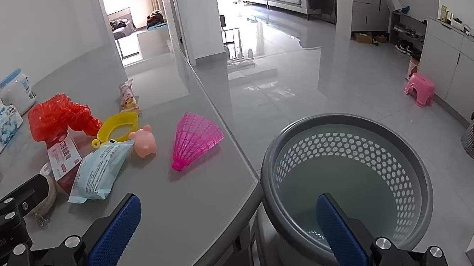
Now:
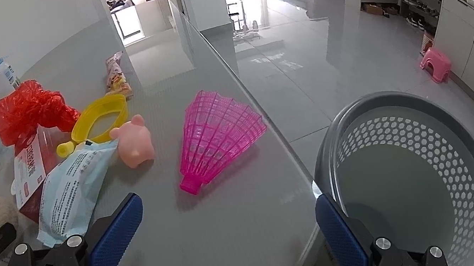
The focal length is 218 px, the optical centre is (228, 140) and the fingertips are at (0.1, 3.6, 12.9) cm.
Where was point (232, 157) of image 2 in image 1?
[203, 150]
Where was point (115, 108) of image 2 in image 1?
[129, 121]
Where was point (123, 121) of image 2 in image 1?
[136, 129]
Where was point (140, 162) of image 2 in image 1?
[148, 154]
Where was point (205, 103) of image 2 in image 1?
[188, 119]
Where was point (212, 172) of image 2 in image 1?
[191, 158]
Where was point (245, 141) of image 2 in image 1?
[210, 141]
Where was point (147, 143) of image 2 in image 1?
[153, 142]
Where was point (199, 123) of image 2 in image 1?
[184, 130]
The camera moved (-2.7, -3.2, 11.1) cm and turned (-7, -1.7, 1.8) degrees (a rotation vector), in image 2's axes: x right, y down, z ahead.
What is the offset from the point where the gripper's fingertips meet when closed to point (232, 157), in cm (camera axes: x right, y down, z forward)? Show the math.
In image 1: (203, 150)
Lens distortion: small
Without the rotation = (203, 150) rotated by (7, 1.7, -1.8) degrees = (209, 124)
Disparity in y = 124 − 157 = -33 px
Pixels from centre = 124 − 140 = -16 px
Depth = (focal length × move down − pixels from centre × move ahead) ÷ disparity = (218 × (-3.2) − (-16) × 11.1) ÷ (-33) = (-697.6 − (-177.6)) ÷ (-33) = -520 ÷ (-33) = 15.8 cm
Right of the camera = (x − centre x) × depth ÷ focal length = (232 − 228) × 15.8 ÷ 218 = 0.3 cm
Down from the camera = (y − centre y) × depth ÷ focal length = (157 − 140) × 15.8 ÷ 218 = 1.2 cm
Offset = (right, down, depth) − fingertips = (0.3, 1.2, 15.8) − (0.1, 3.6, 12.9) = (0.2, -2.4, 2.9) cm
Would closing now pinch that exact spot? no
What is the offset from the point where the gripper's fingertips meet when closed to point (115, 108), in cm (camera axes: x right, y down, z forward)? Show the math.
In image 1: (129, 121)
Lens distortion: noticeable, but triangulation still works here
Without the rotation = (129, 121) rotated by (7, 1.7, -1.8) degrees = (134, 97)
Disparity in x = 134 − 115 = 19 px
Pixels from centre = 134 − 228 = -94 px
Depth = (focal length × move right − pixels from centre × move ahead) ÷ disparity = (218 × (-2.7) − (-94) × 11.1) ÷ 19 = (-588.6 − (-1043.4)) ÷ 19 = 454.8 ÷ 19 = 23.9 cm
Right of the camera ≈ -13.7 cm
Down from the camera ≈ -3.9 cm
Offset = (right, down, depth) − fingertips = (-13.7, -3.9, 23.9) − (0.1, 3.6, 12.9) = (-13.8, -7.5, 11.0) cm
Would closing now pinch that exact spot? no
